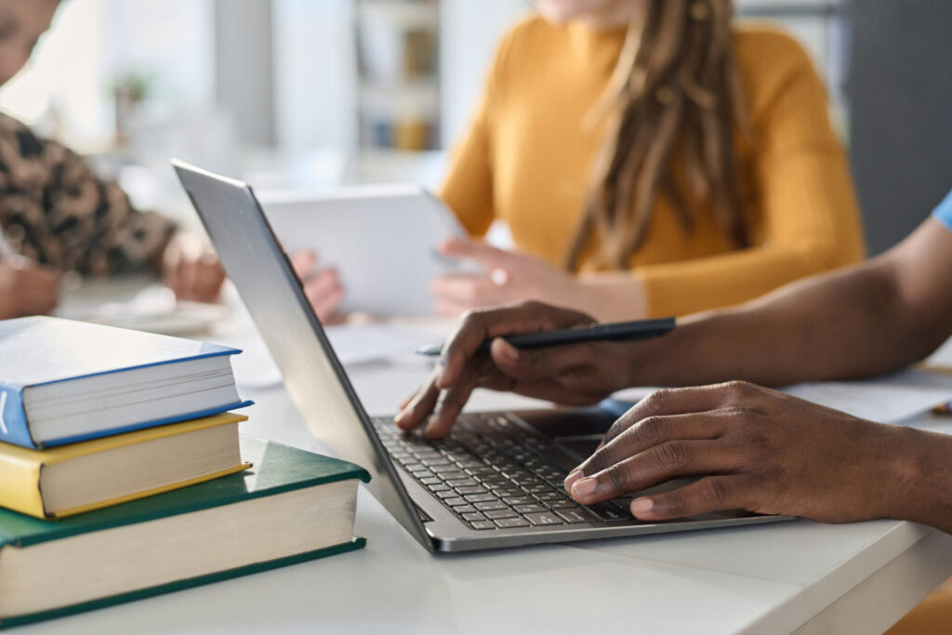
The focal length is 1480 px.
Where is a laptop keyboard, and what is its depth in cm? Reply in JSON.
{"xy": [495, 474], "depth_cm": 81.9}
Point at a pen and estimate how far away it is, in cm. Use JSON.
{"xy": [578, 334], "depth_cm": 94.2}
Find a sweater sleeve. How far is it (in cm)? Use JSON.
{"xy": [782, 197], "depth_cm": 142.2}
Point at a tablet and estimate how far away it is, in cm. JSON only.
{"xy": [371, 242], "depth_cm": 126.6}
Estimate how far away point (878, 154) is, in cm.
192.7
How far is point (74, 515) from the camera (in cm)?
71.0
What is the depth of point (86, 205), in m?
1.633
